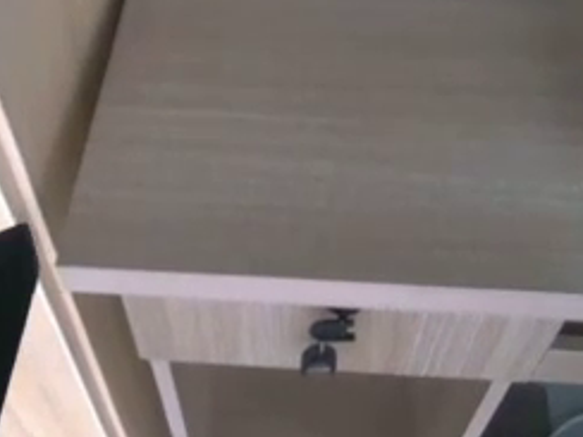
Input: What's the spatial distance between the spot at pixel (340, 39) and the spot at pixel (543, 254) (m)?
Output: About 0.220 metres
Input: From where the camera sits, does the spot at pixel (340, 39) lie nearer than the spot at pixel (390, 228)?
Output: No
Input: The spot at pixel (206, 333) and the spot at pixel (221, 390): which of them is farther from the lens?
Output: The spot at pixel (221, 390)
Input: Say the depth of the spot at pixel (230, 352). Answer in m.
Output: About 0.557 metres
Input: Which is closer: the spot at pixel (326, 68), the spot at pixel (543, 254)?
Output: The spot at pixel (543, 254)
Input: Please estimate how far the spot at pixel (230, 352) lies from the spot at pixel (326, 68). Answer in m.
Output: About 0.211 metres
